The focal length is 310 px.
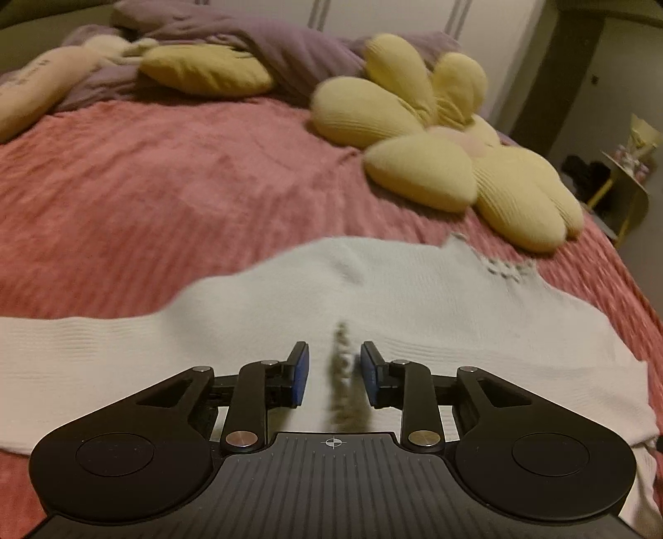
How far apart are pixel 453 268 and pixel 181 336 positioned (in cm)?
22.7

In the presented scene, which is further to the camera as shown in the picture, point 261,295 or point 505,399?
point 261,295

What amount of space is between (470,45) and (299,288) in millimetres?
2048

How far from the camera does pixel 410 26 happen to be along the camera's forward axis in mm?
1382

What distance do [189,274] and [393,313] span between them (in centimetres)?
15.3

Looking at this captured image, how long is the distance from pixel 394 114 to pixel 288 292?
35.9 cm

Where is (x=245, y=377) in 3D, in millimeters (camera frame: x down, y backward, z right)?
(32, -91, -27)

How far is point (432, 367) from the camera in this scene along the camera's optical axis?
0.629 feet

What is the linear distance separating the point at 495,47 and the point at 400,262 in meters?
2.038

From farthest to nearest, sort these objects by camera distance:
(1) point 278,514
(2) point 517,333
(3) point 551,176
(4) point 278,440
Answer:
(3) point 551,176 > (2) point 517,333 > (4) point 278,440 > (1) point 278,514

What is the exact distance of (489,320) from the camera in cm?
23.6

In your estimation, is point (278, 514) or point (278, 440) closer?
point (278, 514)

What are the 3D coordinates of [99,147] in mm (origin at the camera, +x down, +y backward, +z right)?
(-175, -313, -323)

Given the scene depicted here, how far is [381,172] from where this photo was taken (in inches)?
13.59

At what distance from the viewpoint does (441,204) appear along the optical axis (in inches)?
13.49

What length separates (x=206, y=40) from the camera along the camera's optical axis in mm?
552

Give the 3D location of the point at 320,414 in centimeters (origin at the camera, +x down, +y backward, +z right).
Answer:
(7.4, -15.1, -0.6)

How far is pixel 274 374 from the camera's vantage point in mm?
101

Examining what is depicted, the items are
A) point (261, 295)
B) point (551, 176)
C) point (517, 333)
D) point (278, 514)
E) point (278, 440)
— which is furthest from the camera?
point (551, 176)

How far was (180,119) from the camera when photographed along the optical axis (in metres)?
0.410

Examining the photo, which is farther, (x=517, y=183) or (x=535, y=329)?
(x=517, y=183)

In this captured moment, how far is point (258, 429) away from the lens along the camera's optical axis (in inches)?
2.56

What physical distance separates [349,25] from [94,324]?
200.5cm
